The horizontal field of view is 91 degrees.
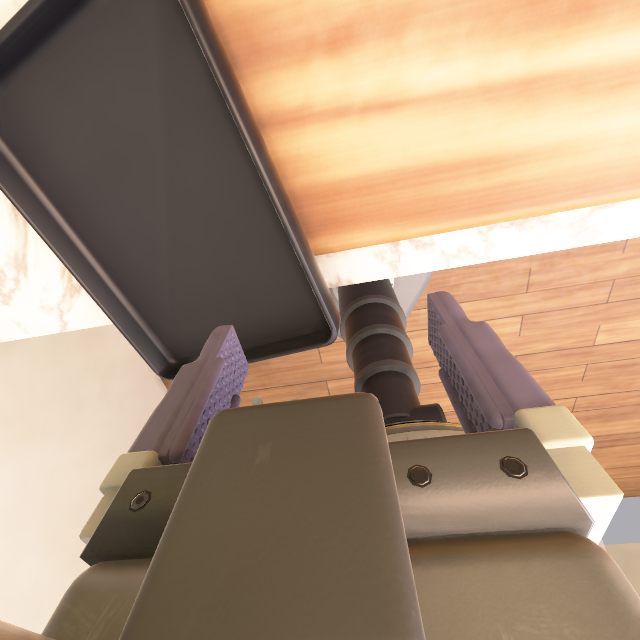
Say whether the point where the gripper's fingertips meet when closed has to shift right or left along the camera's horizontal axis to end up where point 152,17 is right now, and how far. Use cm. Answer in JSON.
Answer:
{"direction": "left", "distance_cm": 10.2}

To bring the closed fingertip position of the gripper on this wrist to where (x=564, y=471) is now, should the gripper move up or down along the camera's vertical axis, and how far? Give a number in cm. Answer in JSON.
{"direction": "down", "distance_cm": 2.6}

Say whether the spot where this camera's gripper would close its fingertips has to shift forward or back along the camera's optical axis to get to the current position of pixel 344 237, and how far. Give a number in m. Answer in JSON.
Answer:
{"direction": "forward", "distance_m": 0.093}

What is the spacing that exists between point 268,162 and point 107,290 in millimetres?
198

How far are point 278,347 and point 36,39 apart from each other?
10.00 inches

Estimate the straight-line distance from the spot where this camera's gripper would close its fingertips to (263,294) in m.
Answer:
0.126

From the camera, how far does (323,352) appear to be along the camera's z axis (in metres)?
1.468

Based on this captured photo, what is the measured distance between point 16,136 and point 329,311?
267 mm

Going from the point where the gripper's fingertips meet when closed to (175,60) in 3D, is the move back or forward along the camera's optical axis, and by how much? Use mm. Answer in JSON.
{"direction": "forward", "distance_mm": 31}

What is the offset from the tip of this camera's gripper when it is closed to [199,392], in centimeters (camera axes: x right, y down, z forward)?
(-5.0, 2.0, -4.3)

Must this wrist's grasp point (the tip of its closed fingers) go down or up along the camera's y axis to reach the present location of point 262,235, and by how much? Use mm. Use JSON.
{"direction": "up", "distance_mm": 71}

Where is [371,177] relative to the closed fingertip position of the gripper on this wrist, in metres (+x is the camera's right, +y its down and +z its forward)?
(0.032, -0.110, 0.070)

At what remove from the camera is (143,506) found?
0.068 m

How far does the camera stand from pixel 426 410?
0.473 meters

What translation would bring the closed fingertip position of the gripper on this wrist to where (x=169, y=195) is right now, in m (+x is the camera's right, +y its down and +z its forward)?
(-0.119, -0.100, 0.078)

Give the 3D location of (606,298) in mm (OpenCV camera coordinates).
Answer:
(1187, -89, 1293)

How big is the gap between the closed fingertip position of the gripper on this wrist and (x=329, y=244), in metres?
0.118

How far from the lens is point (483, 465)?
62mm

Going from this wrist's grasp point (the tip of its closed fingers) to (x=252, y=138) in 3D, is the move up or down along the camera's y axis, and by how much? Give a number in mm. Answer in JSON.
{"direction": "up", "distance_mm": 115}

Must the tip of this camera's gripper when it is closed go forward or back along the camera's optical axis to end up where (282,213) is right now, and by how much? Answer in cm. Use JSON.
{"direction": "forward", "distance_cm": 4.7}
